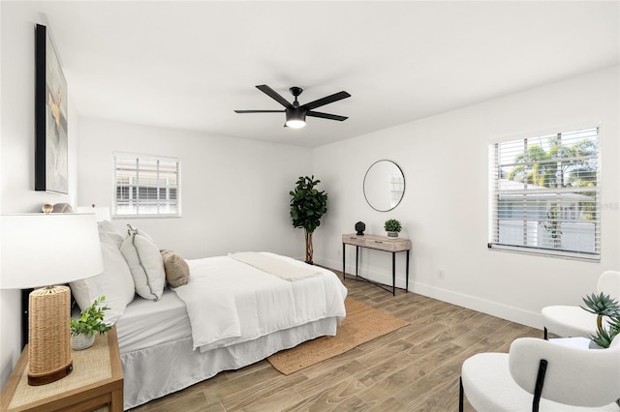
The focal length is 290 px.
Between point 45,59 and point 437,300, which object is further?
point 437,300

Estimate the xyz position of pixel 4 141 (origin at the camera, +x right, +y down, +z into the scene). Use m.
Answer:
(-1.27, -0.27, 1.19)

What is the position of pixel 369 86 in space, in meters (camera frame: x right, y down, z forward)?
(0.63, -1.27, 3.02)

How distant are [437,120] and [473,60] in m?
1.54

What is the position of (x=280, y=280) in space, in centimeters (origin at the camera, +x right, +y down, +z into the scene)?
(-27, 69, 264)

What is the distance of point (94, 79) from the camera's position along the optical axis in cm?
286

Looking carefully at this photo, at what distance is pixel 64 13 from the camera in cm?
188

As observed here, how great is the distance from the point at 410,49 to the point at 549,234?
97.1 inches

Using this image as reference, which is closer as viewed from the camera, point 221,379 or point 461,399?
point 461,399

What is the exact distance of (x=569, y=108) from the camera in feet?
9.37

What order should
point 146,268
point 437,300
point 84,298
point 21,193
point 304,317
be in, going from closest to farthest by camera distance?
point 21,193, point 84,298, point 146,268, point 304,317, point 437,300

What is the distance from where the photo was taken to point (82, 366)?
3.89 feet

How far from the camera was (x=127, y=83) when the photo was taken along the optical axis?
295 centimetres

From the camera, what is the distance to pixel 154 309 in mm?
2023

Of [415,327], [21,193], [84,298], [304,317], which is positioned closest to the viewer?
[21,193]

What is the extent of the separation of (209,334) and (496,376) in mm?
1781

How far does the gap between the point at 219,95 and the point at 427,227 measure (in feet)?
10.7

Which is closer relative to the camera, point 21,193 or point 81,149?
point 21,193

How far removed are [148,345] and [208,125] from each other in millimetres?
3409

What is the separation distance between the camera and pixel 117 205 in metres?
4.36

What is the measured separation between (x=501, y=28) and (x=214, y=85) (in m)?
2.54

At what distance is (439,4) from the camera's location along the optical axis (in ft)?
5.84

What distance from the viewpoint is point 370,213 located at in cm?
502
